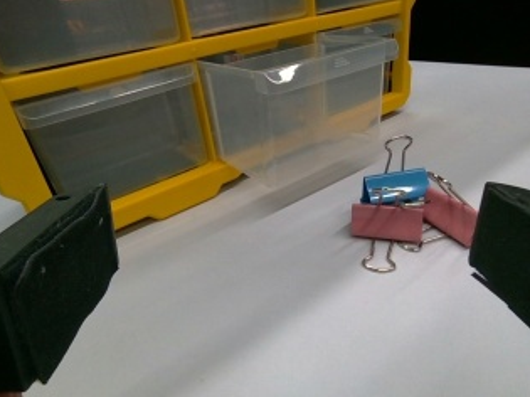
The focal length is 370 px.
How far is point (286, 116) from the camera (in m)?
0.236
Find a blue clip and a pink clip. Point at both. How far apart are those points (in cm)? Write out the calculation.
Blue clip: pixel (404, 182), depth ≈ 23.9 cm
Pink clip: pixel (450, 214), depth ≈ 21.9 cm
Gap across the image ≈ 2.8 cm
Depth gap = 23.9 − 21.9 = 2.0 cm
Distance = √(gap across the image² + depth gap²) = √(2.8² + 2.0²) = 3.4 cm
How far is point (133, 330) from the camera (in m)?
0.186
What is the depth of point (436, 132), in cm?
36.9
